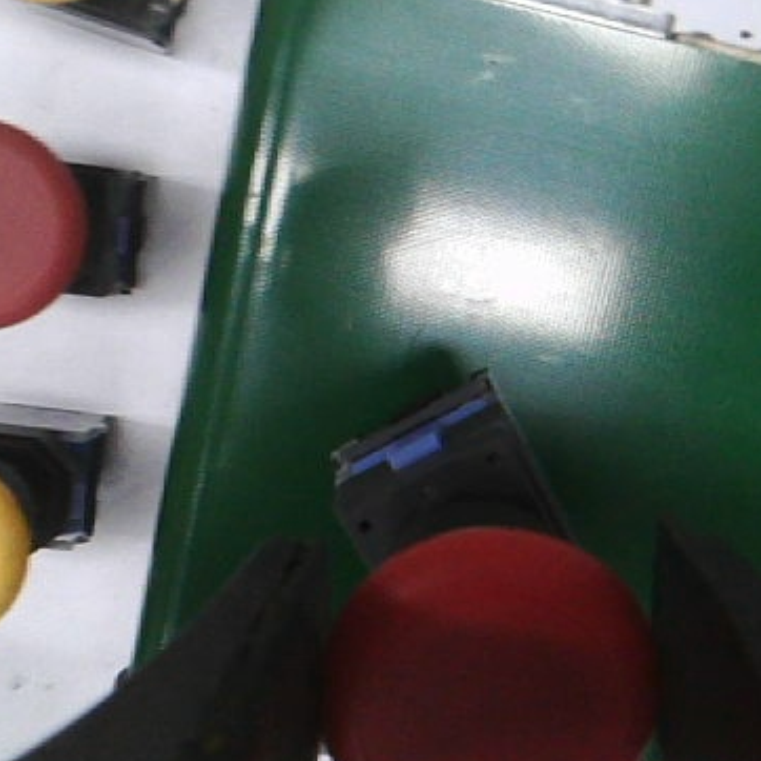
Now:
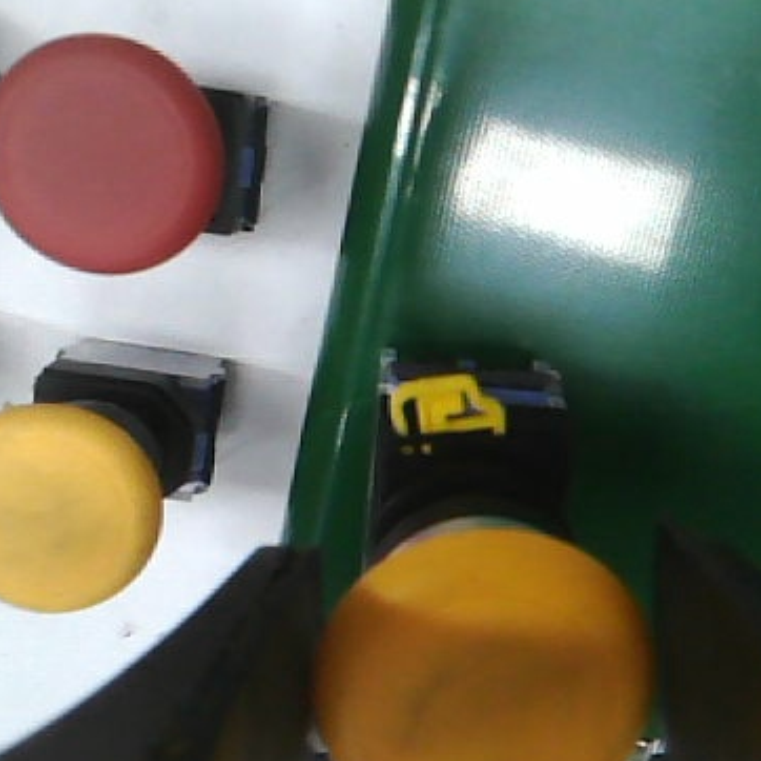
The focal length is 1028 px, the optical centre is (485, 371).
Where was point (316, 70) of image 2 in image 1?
[193, 150]
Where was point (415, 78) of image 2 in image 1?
[263, 152]
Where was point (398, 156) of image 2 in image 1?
[249, 221]
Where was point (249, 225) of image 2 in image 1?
[126, 289]
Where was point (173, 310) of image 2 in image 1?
[59, 372]
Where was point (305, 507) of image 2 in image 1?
[169, 546]
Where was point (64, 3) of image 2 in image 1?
out of view
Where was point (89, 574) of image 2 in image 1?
out of view
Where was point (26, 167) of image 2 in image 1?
out of view
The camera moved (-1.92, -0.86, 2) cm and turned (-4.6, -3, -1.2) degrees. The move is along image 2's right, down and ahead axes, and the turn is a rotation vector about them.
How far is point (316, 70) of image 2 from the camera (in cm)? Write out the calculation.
Same point in image 1: (193, 150)
Lens distortion: small
Without the rotation = (193, 150) rotated by (4.6, 3, 1.2) degrees = (251, 60)
Shift in x = 251 − 316 = -65 px
Pixels from centre = 251 − 485 = -234 px
Depth = (focal length × move right − pixels from centre × move ahead) ÷ shift = (1028 × (-1.92) − (-234) × 2) ÷ (-65) = (-1973.76 − (-468)) ÷ (-65) = -1505.76 ÷ (-65) = 23.2 cm
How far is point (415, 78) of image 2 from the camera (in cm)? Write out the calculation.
Same point in image 1: (263, 152)
Lens distortion: small
Without the rotation = (263, 152) rotated by (4.6, 3, 1.2) degrees = (320, 63)
Shift in x = 320 − 415 = -95 px
Pixels from centre = 320 − 485 = -165 px
Depth = (focal length × move right − pixels from centre × move ahead) ÷ shift = (1028 × (-1.92) − (-165) × 2) ÷ (-95) = (-1973.76 − (-330)) ÷ (-95) = -1643.76 ÷ (-95) = 17.3 cm
